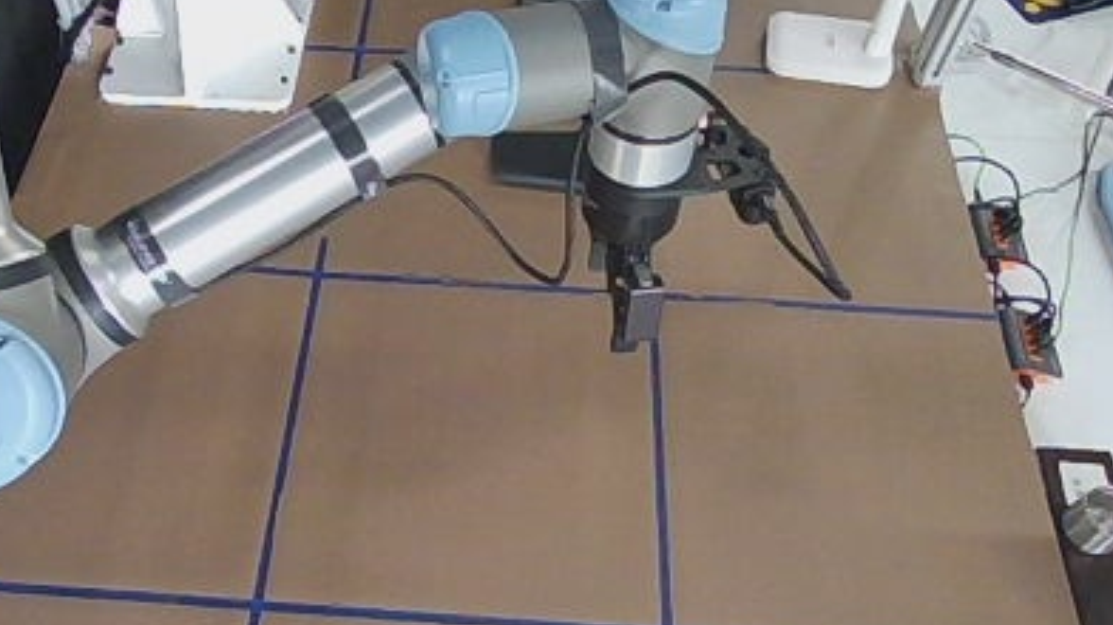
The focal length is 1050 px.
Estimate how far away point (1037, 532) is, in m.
1.067
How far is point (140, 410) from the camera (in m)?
1.147
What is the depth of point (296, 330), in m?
1.211
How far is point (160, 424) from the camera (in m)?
1.134
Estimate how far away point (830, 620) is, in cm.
101.6
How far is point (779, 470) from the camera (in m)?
1.107
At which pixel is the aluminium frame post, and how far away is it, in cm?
(929, 63), 141.1 cm
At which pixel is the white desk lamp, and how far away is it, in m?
(836, 49), 1.448 m
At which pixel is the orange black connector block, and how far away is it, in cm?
(1023, 294), 135.2 cm
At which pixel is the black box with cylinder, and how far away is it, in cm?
(1097, 518), 108.3 cm
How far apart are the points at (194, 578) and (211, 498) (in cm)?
8.6
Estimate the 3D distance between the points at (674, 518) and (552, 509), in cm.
12.5
